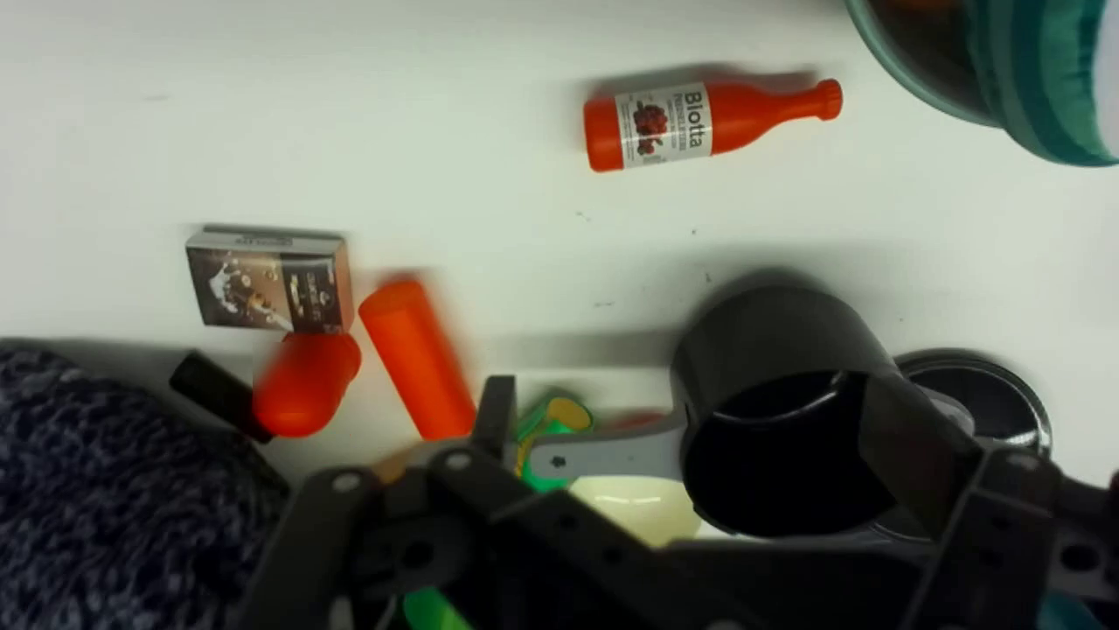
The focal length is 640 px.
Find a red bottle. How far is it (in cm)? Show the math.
Location: (697, 119)
Endpoints: (586, 136), (842, 99)
Size in the image = sqrt((842 - 586)^2 + (136 - 99)^2) = 259 px
Physical size: about 10.9 cm
Depth = focal length * physical size / size in the image = 640 * 10.9 / 259 = 26.9 cm
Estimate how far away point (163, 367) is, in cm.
37.8
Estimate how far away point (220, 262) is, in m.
0.316
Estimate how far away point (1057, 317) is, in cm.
34.7
